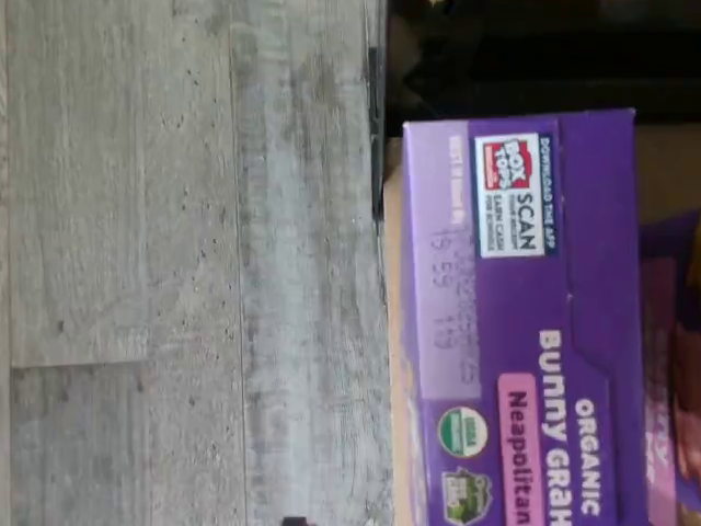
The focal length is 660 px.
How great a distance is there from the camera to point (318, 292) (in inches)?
16.05

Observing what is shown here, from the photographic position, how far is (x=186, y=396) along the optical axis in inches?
15.84

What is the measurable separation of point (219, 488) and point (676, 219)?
293 millimetres

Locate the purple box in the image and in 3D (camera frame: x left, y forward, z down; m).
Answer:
(526, 318), at (-0.033, 0.130, 0.009)

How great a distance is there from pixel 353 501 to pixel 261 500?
5.5 centimetres

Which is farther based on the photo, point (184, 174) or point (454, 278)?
point (184, 174)

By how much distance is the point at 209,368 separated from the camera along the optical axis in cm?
40.4

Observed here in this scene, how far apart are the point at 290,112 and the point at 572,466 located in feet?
1.086

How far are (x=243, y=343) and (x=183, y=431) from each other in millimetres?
63

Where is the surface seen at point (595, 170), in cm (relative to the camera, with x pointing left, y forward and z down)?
(-4.7, 13.3, -2.1)

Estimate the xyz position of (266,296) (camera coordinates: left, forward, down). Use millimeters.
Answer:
(58, 407, 13)

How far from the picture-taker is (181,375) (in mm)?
403

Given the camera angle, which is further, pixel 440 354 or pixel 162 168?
pixel 162 168

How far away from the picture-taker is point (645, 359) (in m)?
0.265

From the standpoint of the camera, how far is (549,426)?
0.129m

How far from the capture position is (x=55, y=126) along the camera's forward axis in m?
0.416

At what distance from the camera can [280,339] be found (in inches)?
15.96
